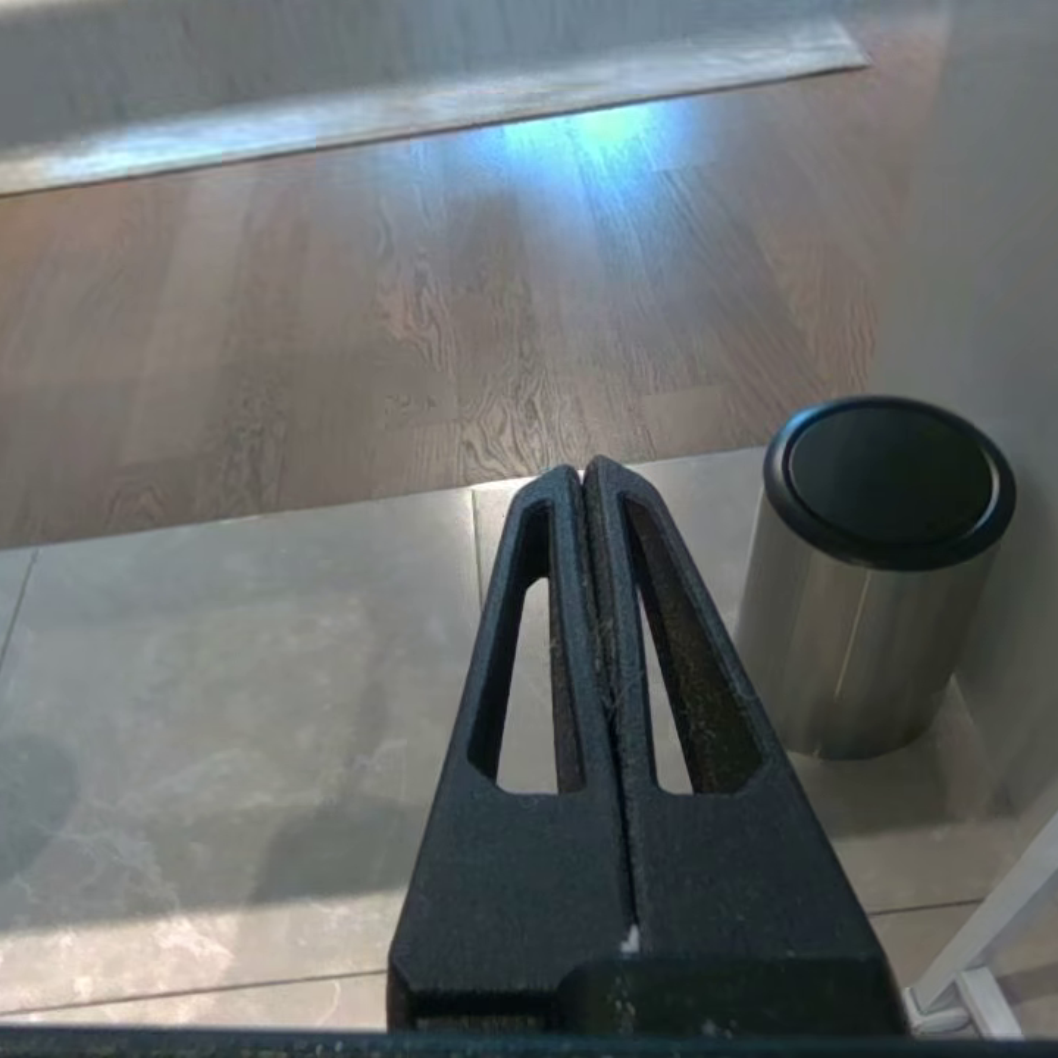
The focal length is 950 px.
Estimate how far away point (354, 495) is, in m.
1.234
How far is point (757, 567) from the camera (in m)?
0.861
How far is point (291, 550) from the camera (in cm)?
118.4
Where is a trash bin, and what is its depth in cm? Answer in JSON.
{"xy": [886, 509], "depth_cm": 76.7}
